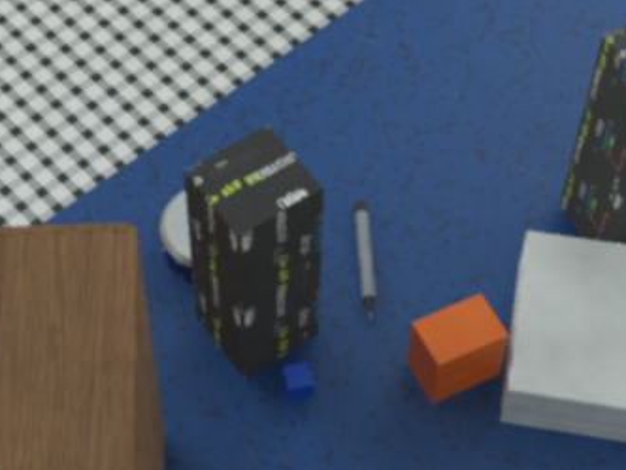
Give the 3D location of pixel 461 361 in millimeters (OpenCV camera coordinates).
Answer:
(107, 92, 1183)

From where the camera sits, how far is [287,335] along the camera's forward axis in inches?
47.97

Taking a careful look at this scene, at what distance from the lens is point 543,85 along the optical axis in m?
1.39

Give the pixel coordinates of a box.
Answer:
(591, 338)

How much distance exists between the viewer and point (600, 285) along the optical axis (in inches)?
48.08

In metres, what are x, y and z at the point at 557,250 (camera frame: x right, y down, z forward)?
(0.183, 0.012, 1.238)

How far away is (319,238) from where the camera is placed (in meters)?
1.14

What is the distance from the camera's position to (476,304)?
1.20 m

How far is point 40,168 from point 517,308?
3.983ft

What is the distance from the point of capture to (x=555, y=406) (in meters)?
1.18

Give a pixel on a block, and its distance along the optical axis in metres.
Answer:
[457, 348], 1.179 metres

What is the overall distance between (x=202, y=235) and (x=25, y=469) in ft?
0.97

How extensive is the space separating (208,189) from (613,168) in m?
0.31

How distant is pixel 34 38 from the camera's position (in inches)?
95.37

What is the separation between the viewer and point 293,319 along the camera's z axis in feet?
3.96
